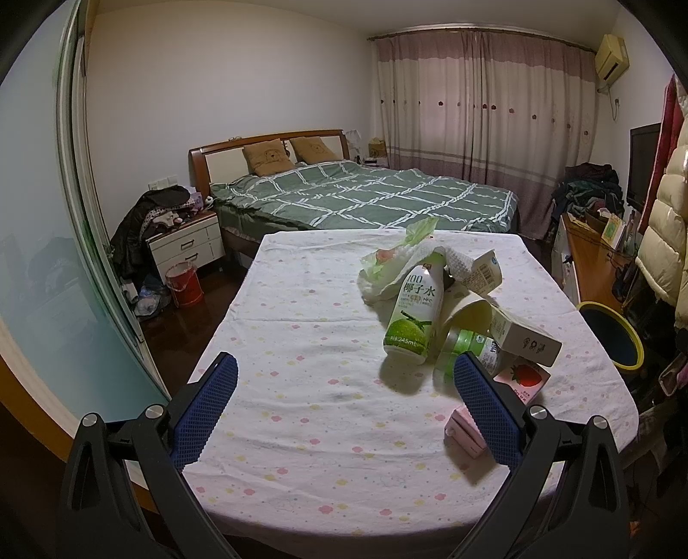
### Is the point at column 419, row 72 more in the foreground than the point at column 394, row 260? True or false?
False

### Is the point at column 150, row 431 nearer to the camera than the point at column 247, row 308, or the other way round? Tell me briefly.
Looks like the point at column 150, row 431.

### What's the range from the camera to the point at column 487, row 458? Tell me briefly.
Close to 18.6 cm.

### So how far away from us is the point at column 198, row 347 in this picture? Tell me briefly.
Approximately 134.1 cm.

